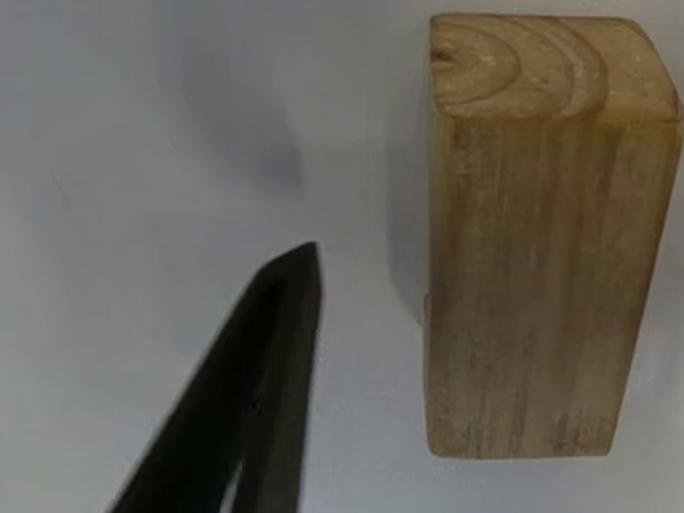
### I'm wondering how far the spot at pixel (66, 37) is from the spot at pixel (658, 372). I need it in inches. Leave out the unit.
4.4

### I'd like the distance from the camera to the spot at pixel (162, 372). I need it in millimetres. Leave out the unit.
161

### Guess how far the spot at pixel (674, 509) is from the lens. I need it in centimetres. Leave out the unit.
18.0

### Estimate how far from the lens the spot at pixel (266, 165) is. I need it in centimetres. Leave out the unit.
13.2

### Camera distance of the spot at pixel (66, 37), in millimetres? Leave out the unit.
123

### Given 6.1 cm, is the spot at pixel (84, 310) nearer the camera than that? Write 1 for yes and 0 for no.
0

